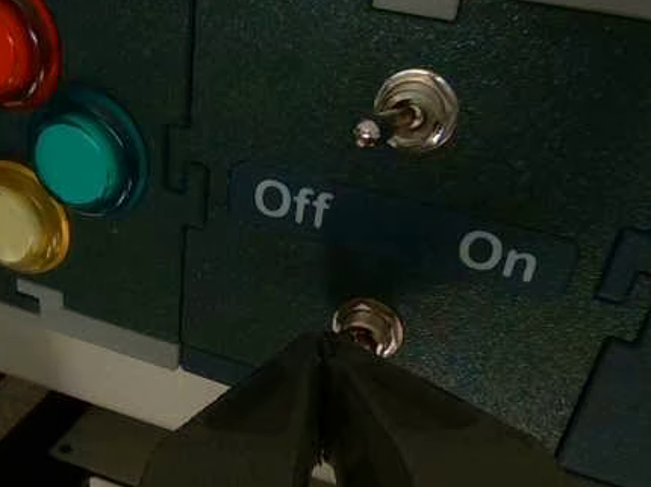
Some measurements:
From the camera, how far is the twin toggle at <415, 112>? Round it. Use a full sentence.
The depth of the twin toggle at <415, 112> is 13 cm.

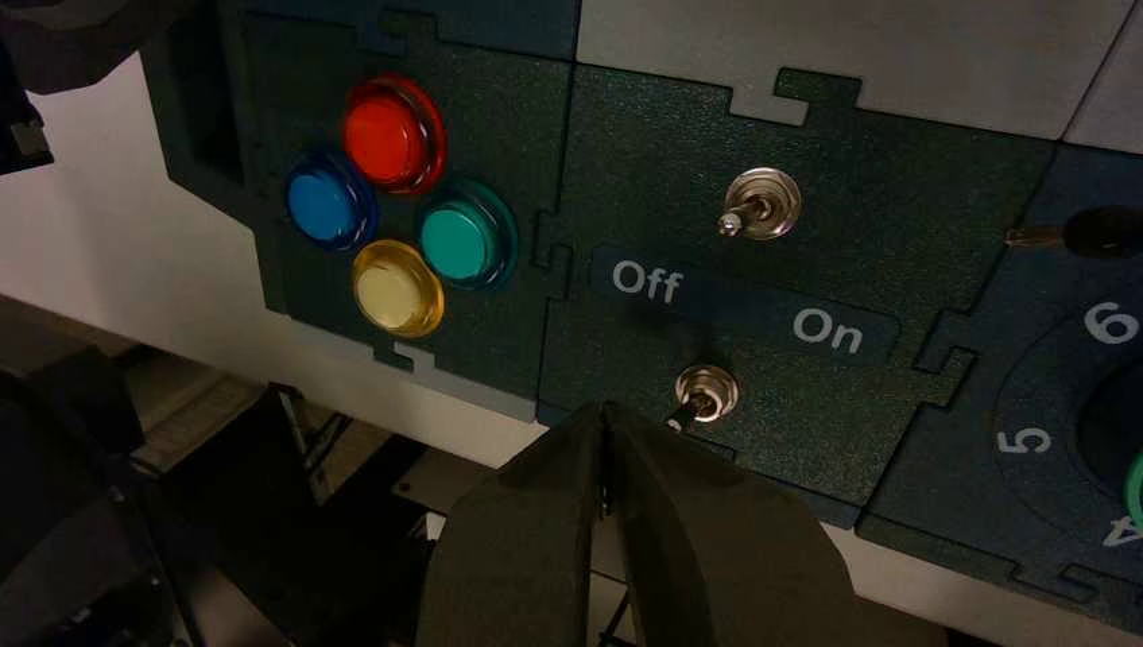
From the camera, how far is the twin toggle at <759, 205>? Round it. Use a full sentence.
The depth of the twin toggle at <759, 205> is 13 cm.

